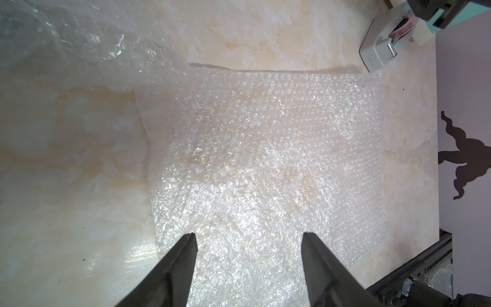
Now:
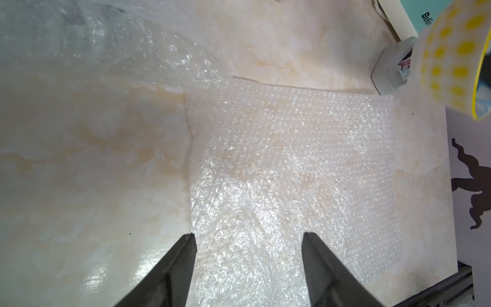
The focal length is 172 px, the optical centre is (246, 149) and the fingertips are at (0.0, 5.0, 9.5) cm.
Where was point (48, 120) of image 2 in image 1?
out of view
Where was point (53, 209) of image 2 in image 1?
out of view
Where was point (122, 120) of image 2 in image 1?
[54, 132]
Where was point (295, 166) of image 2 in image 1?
[275, 161]
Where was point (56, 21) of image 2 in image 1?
out of view
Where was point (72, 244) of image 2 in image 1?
[10, 282]
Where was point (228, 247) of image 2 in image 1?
[202, 257]
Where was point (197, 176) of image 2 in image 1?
[158, 187]
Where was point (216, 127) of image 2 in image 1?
[177, 129]
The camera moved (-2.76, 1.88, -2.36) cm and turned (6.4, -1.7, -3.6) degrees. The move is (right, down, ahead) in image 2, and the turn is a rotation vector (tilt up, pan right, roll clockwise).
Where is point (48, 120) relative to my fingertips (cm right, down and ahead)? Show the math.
Match in image 1: out of view, so can't triangulate
Depth ≈ 14.0 cm
Right of the camera ≈ -16.2 cm
Down from the camera ≈ -2.2 cm
From the fingertips = (right, down, depth) - fingertips = (-16.2, -2.2, 14.0) - (0.0, 5.0, 9.5) = (-16.2, -7.2, 4.5) cm
If I closed now, would that point be between the fingertips? no
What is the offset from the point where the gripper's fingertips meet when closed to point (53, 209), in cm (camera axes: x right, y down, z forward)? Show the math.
Match in image 1: out of view, so can't triangulate
Depth ≈ 13.7 cm
Right of the camera ≈ -15.5 cm
Down from the camera ≈ 4.6 cm
From the fingertips = (right, down, depth) - fingertips = (-15.5, 4.6, 13.7) - (0.0, 5.0, 9.5) = (-15.5, -0.4, 4.2) cm
If I closed now, would that point be between the fingertips? no
